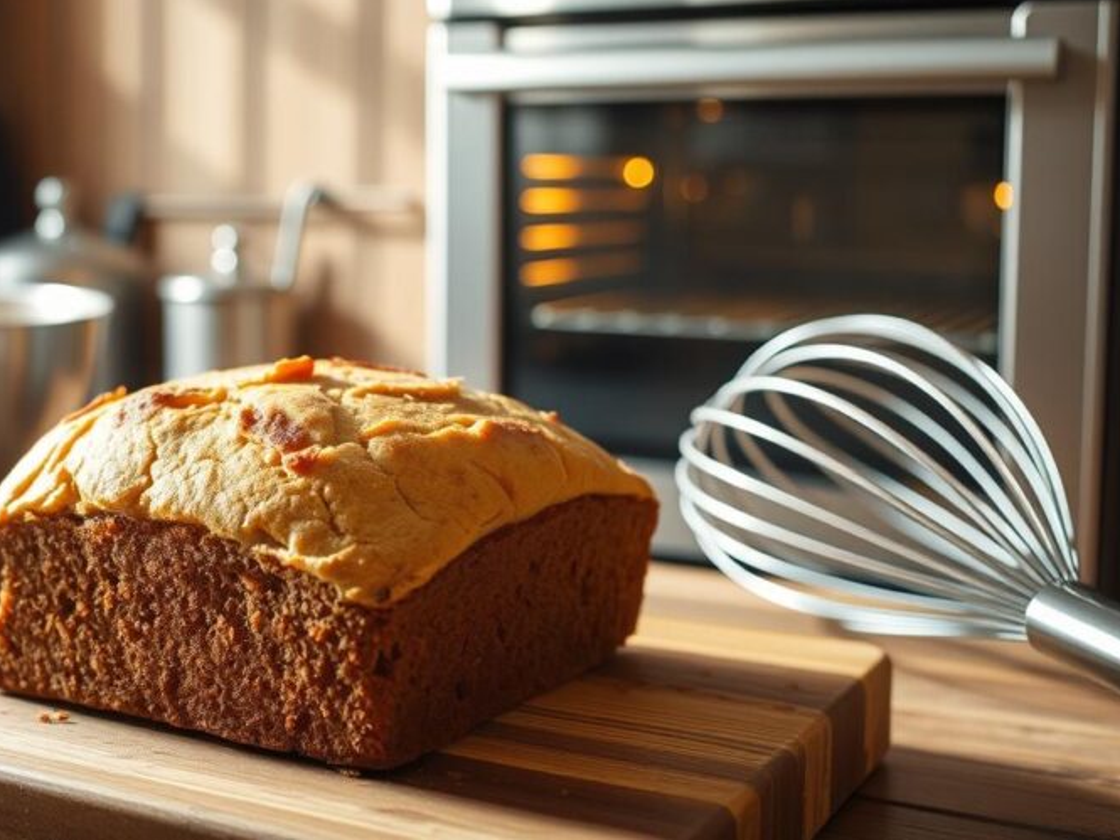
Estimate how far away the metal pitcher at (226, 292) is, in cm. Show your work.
Edge pixels: (324, 188), (164, 378)
Actual size ≈ 26.4 cm
Size in pixels = sqrt((324 - 164)^2 + (378 - 188)^2) = 248 px
Focal length ≈ 1580 px
Depth = focal length * actual size / size in pixels = 1580 * 26.4 / 248 = 168.2 cm
